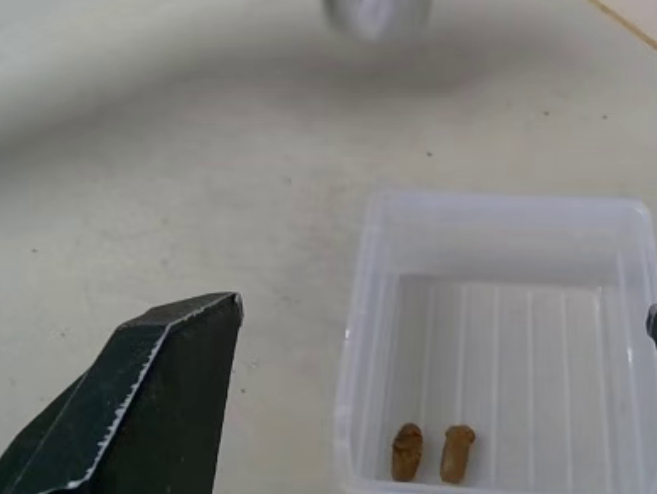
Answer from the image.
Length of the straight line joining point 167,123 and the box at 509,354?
approximately 20.2 centimetres

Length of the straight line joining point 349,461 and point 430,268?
approximately 8.5 centimetres

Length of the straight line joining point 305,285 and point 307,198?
approximately 4.5 centimetres

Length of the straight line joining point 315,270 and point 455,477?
approximately 10.3 centimetres

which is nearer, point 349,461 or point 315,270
point 349,461

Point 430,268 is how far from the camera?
approximately 26.8 centimetres

